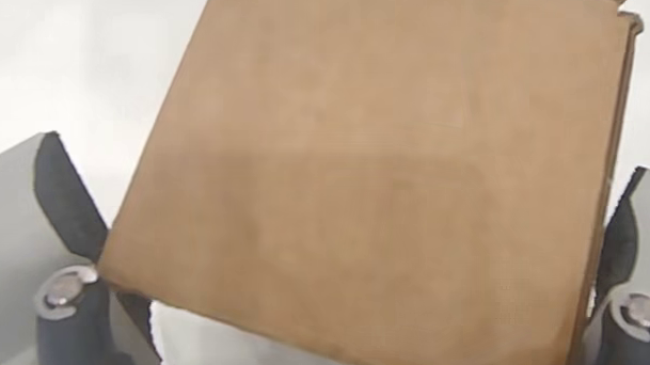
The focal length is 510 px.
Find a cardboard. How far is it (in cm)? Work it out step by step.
Pixel: (374, 174)
Edges: (171, 85), (603, 211)
Apparent size = sqrt((603 - 171)^2 + (211 - 85)^2) = 450 px
Real size ≈ 8.2 cm
Distance = focal length * real size / apparent size = 510 * 8.2 / 450 = 9.3 cm
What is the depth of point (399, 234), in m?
0.088
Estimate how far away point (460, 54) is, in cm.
9.8
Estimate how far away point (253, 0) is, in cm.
10.1
